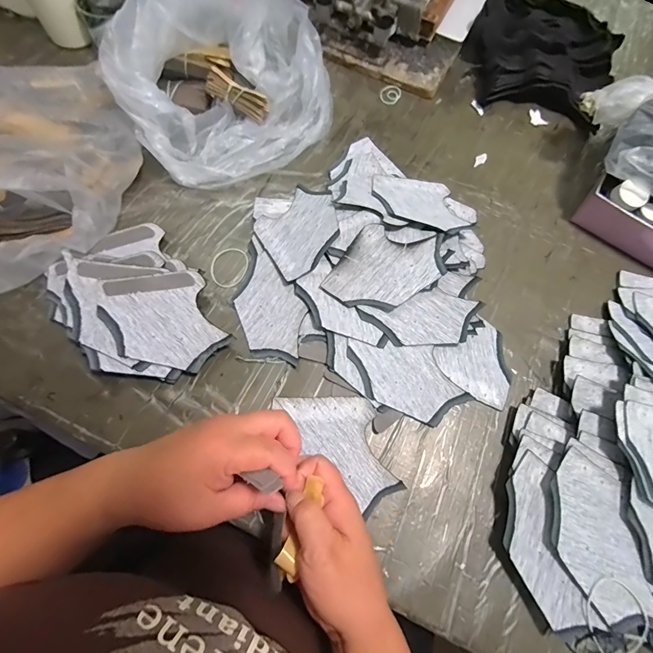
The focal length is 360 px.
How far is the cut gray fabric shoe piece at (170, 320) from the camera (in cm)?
38.7
